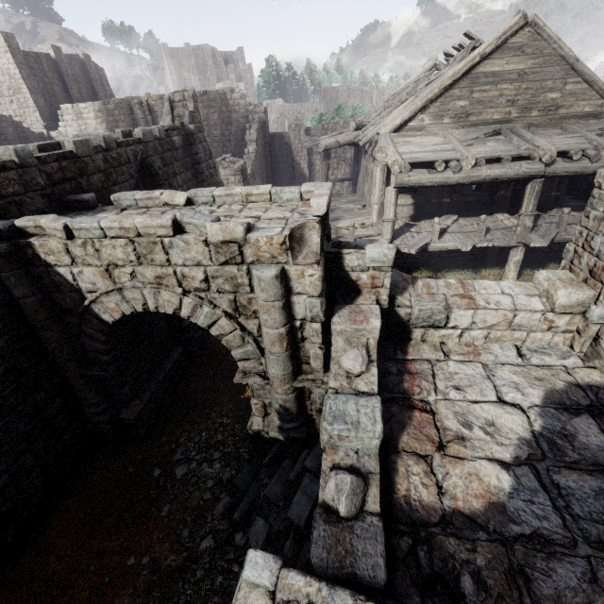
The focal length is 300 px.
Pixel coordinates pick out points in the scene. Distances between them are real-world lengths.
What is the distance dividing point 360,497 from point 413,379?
8.12ft

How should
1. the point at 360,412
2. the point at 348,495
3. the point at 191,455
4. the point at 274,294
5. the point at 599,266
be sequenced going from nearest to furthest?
the point at 348,495
the point at 360,412
the point at 274,294
the point at 599,266
the point at 191,455

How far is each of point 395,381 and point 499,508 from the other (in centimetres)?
214

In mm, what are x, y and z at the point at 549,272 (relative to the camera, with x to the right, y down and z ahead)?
(4717, -566, 5750)

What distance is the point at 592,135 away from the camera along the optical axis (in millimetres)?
9656

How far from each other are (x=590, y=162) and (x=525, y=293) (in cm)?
730

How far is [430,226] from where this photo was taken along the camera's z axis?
11.8m

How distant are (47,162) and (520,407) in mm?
9681

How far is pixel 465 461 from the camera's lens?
13.4 feet

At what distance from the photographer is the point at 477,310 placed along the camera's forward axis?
5617 millimetres

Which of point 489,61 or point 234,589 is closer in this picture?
point 234,589

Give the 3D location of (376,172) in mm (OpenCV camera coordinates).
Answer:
(2846, -4985, 11602)

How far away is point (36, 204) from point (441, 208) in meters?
12.6

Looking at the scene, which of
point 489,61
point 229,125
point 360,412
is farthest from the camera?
point 229,125

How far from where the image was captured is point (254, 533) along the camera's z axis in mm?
5180

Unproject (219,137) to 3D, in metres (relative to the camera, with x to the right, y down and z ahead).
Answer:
(-7.09, -14.14, 25.94)

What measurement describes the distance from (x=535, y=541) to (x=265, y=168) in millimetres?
27613

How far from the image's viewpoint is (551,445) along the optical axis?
416 centimetres

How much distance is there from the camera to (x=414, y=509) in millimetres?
3652

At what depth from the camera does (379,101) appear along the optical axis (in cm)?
7725

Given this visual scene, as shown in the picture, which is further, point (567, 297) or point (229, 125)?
point (229, 125)

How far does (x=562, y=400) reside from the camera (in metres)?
4.75

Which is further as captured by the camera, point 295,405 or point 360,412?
point 295,405
